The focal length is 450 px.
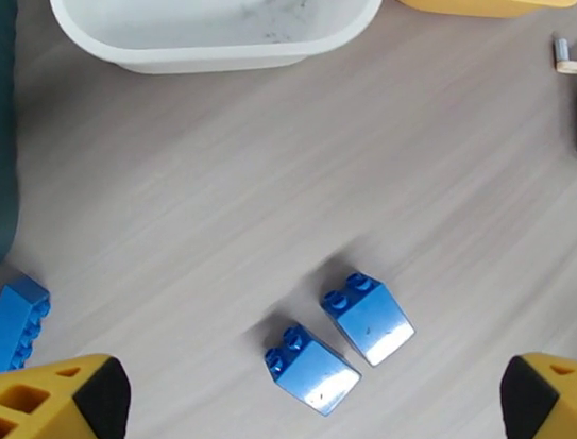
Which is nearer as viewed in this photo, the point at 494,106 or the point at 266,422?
the point at 266,422

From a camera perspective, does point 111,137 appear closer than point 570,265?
Yes

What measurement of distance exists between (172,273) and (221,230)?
1.43 inches

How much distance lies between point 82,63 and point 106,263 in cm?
11.2

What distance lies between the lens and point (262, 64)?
0.220 m

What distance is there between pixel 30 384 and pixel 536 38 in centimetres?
36.9

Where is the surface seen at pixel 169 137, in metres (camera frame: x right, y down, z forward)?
(-0.064, -0.043, 0.233)

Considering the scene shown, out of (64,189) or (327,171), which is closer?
(64,189)

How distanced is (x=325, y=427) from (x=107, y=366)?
20.7cm

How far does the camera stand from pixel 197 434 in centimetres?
24.2

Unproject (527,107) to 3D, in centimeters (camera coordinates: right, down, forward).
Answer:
(17.6, -7.9, 28.6)

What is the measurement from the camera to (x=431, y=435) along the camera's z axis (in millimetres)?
277

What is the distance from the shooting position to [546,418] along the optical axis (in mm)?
72

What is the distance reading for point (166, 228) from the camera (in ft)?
0.770

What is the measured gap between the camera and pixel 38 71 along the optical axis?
214 millimetres

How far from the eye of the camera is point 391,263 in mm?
264

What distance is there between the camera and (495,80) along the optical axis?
278 mm
